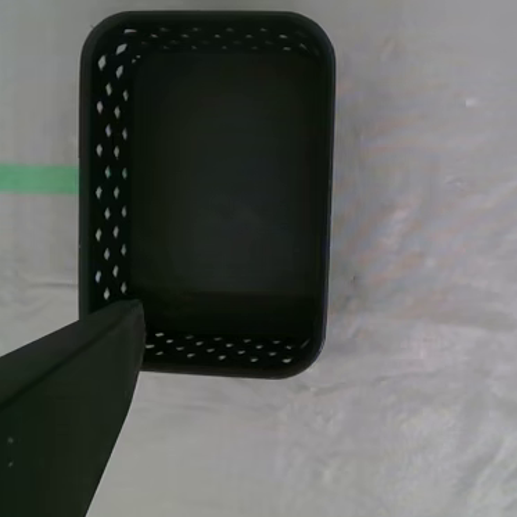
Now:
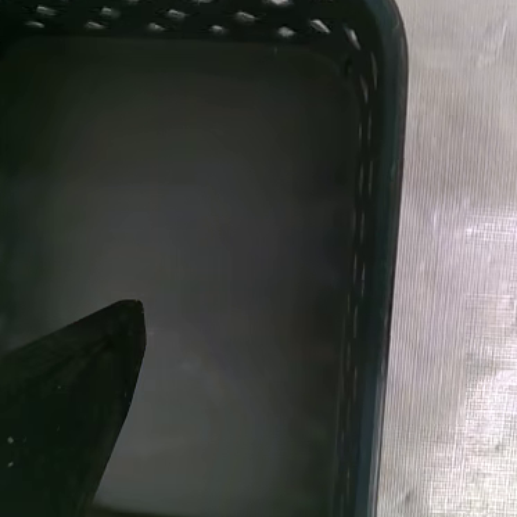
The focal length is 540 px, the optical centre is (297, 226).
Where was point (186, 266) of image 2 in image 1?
[240, 166]
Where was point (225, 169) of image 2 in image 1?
[258, 116]
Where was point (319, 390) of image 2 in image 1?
[308, 224]
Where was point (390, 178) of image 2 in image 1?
[330, 109]
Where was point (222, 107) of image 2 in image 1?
[256, 85]
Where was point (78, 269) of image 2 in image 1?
[185, 170]
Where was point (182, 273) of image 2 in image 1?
[238, 169]
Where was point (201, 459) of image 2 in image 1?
[250, 263]
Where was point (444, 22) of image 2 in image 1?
[363, 41]
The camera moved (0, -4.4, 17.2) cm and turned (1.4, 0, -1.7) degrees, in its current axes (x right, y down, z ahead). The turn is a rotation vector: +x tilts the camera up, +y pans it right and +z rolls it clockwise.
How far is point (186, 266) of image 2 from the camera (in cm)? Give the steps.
In image 1: (240, 166)
Lens distortion: small
With the camera's turn undone = (240, 166) rotated by (-1.4, 0, 1.7) degrees = (242, 178)
Parallax in y = 178 − 266 = -88 px
Pixels from centre = 178 − 226 = -48 px
Depth = (focal length × move down − pixels from centre × move ahead) ÷ parallax = (540 × (-4.4) − (-48) × 17.2) ÷ (-88) = (-2376 − (-825.6)) ÷ (-88) = -1550.4 ÷ (-88) = 17.6 cm
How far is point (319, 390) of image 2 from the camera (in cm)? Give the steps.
In image 1: (308, 224)
Lens distortion: small
With the camera's turn undone = (308, 224) rotated by (-1.4, 0, 1.7) degrees = (308, 238)
Parallax in y = 238 − 390 = -152 px
Pixels from centre = 238 − 226 = 12 px
Depth = (focal length × move down − pixels from centre × move ahead) ÷ parallax = (540 × (-4.4) − 12 × 17.2) ÷ (-152) = (-2376 − 206.4) ÷ (-152) = -2582.4 ÷ (-152) = 17.0 cm
